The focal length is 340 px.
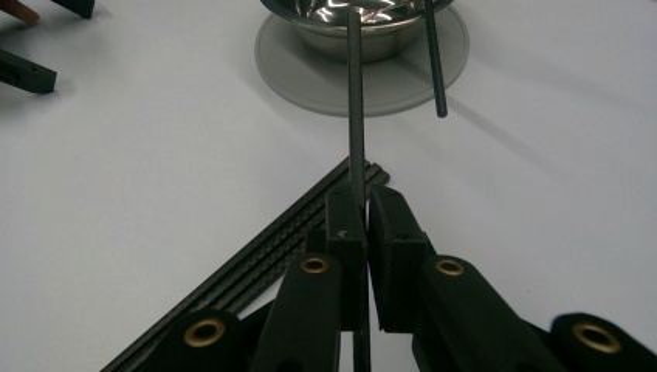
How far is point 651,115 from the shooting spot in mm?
203

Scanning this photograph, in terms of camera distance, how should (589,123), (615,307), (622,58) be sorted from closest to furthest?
(615,307) → (589,123) → (622,58)

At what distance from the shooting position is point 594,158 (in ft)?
0.626

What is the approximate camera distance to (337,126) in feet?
0.710

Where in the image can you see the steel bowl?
(364, 39)

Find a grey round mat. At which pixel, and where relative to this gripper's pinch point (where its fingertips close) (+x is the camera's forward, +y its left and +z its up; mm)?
(310, 82), offset (120, 21, 77)

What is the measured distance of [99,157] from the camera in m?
0.217

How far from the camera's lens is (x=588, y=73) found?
22.5 centimetres

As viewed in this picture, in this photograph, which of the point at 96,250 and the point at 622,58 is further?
the point at 622,58

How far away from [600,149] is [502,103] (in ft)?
0.197

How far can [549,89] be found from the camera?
0.220m

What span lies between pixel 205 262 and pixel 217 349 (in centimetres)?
13.3

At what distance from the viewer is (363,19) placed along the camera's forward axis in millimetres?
256

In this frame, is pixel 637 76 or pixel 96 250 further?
pixel 637 76

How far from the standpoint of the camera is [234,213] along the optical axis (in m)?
0.189

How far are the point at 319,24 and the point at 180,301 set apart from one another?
16.3 centimetres

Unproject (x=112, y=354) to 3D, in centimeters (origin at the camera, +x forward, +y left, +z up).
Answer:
(15.5, 10.0, -7.8)

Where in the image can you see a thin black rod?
(355, 99)

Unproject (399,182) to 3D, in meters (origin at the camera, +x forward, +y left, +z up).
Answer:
(0.192, -0.040, 0.002)
